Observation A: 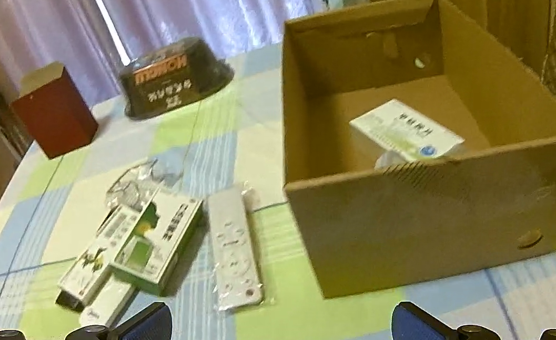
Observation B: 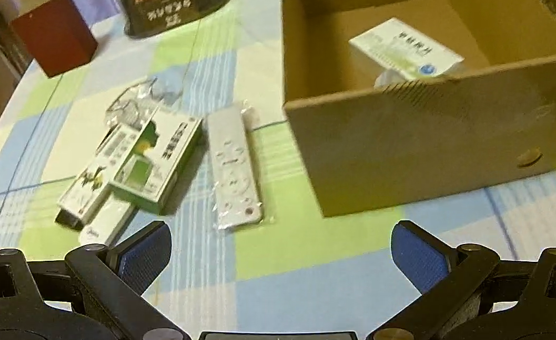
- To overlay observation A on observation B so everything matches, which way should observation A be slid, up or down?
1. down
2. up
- 2. up
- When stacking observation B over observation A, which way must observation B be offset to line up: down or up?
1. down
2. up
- 1. down
